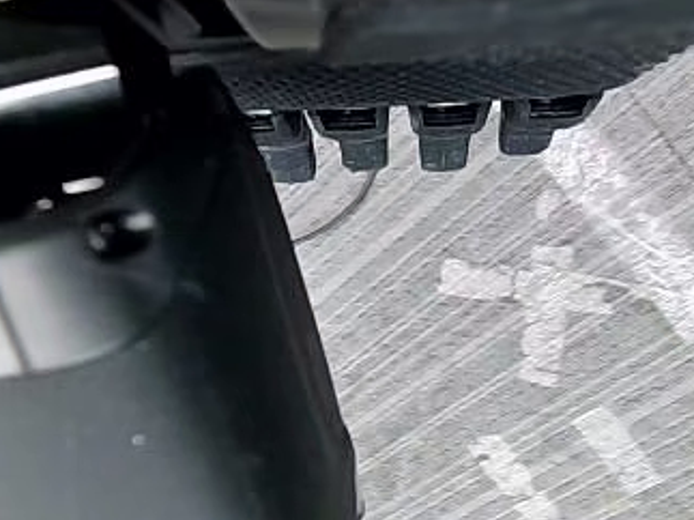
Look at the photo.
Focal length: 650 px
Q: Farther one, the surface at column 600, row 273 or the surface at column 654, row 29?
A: The surface at column 600, row 273.
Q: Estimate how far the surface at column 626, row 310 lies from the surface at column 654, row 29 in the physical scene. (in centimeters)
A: 60.5 centimeters.
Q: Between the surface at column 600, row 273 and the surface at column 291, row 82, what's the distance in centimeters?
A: 58.2 centimeters.
